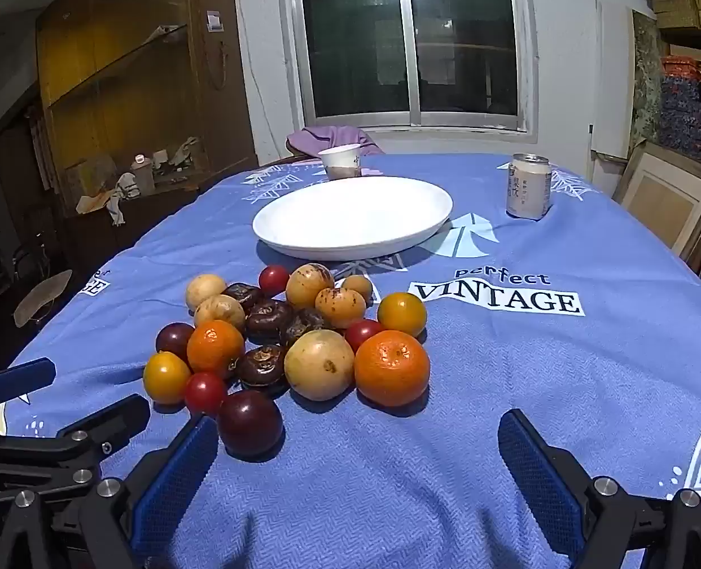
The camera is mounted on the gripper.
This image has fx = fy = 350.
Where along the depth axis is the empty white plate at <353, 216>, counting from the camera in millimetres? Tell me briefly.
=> Somewhere near 487 mm.
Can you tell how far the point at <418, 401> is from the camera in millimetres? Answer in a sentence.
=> I'd estimate 212 mm.
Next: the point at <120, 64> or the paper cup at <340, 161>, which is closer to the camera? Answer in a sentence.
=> That would be the paper cup at <340, 161>.
